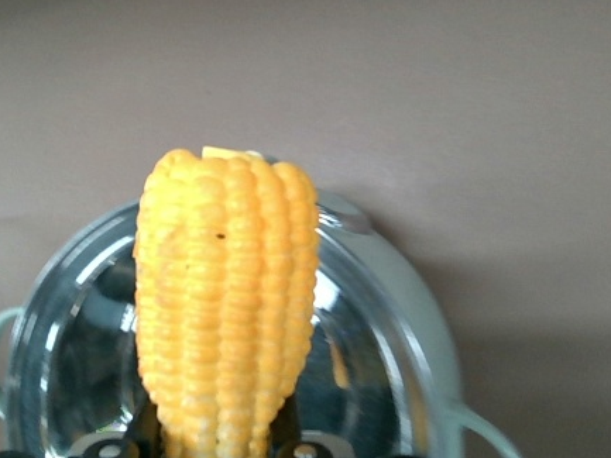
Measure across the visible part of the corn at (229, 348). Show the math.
Real span ~ 4.1 cm
Edge pixels: (138, 348), (308, 348)
Apparent span = 308 - 138 = 170 px
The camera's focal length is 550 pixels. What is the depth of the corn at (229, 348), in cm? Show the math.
Depth = focal length * real span / apparent span = 550 * 4.1 / 170 = 13.3 cm
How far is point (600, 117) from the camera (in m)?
0.330
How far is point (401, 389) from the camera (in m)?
0.239
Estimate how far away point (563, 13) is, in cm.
34.1
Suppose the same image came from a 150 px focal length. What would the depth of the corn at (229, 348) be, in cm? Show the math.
Depth = focal length * real span / apparent span = 150 * 4.1 / 170 = 3.6 cm
